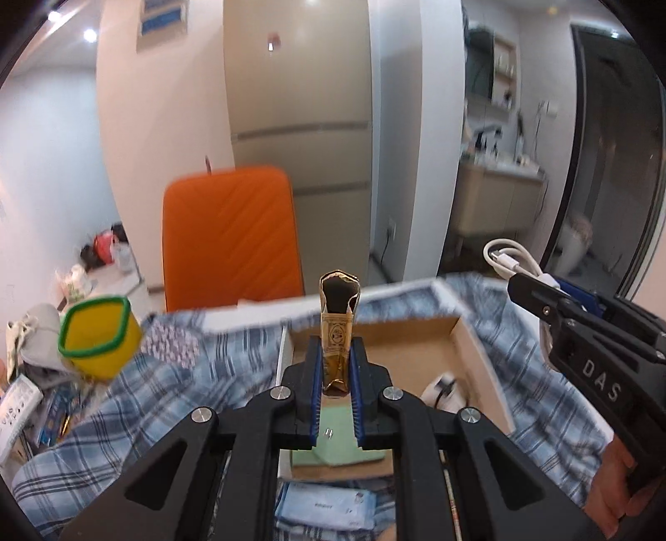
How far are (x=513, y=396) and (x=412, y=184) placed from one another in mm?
1055

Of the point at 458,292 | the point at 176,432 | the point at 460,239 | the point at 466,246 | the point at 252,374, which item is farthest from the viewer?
the point at 466,246

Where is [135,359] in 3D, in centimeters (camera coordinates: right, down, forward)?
(-26.3, 11.0, 25.5)

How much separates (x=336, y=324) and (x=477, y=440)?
0.073m

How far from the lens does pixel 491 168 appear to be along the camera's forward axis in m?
1.043

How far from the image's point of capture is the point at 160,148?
41.06 inches

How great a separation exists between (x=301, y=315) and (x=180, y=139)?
1298 mm

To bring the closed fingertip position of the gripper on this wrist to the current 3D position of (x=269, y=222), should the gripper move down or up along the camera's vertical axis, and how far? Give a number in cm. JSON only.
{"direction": "up", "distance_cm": 15.1}

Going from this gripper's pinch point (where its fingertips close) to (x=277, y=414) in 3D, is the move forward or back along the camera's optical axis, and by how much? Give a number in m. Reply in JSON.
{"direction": "back", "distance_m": 0.063}

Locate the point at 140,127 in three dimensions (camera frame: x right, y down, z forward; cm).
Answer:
(-105.5, -82.7, 92.8)

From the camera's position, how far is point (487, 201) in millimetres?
1173

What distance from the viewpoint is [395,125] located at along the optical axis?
3.641ft

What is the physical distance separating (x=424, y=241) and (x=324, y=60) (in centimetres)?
98.0

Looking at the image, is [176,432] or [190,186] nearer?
[176,432]

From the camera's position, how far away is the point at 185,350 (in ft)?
0.999

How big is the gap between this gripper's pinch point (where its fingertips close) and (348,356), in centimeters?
2.7

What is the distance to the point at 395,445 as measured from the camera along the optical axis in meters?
0.061

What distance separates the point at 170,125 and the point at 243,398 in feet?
4.662

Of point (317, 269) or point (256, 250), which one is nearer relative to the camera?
point (256, 250)

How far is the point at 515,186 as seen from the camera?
1.147 metres

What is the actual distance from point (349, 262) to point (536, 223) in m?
1.525

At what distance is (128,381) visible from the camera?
0.231 m

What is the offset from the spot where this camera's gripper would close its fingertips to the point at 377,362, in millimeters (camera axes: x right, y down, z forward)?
(57, 71, 176)

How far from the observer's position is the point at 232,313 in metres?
0.389

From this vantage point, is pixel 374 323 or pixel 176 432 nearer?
pixel 176 432

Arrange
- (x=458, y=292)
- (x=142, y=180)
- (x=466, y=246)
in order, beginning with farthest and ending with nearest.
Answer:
1. (x=466, y=246)
2. (x=142, y=180)
3. (x=458, y=292)

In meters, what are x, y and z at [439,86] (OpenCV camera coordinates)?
(0.462, -0.824, 0.799)
